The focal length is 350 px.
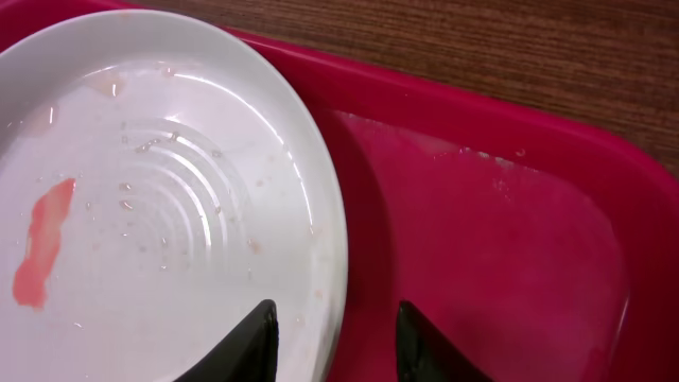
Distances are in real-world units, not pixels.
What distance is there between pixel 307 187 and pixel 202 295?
0.056 metres

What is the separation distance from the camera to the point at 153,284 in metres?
0.133

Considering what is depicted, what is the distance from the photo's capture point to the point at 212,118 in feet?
0.458

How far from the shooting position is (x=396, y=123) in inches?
5.14

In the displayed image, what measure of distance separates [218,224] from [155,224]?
29 mm

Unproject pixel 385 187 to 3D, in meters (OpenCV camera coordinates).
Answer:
(0.018, -0.001, 0.128)

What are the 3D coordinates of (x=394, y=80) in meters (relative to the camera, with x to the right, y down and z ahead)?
(0.020, -0.039, 0.121)

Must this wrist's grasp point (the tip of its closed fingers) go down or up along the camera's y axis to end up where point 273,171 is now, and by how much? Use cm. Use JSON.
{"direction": "up", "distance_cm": 4.2}

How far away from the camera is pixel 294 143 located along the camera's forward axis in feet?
0.416

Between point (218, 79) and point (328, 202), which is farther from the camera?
point (218, 79)

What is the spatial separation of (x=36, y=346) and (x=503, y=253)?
183mm

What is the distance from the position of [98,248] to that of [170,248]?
3.3cm

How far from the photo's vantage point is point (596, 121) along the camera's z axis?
0.405 ft

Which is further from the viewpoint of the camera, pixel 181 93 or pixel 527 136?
pixel 181 93

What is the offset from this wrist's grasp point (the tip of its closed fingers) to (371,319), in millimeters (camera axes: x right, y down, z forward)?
(13, 11, 27)

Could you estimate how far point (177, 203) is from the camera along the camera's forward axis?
0.440ft

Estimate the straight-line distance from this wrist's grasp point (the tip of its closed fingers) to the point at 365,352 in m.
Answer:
0.036

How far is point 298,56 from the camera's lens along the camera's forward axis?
12.7cm

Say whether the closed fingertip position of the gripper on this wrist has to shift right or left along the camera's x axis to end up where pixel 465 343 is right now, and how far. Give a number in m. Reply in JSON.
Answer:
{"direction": "right", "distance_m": 0.044}

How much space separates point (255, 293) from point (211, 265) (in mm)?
20

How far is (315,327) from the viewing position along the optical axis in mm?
113

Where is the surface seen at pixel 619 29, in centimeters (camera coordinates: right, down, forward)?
(10.6, -6.0, 12.7)

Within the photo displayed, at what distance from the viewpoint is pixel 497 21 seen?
0.441ft

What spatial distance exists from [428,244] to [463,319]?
0.091 feet
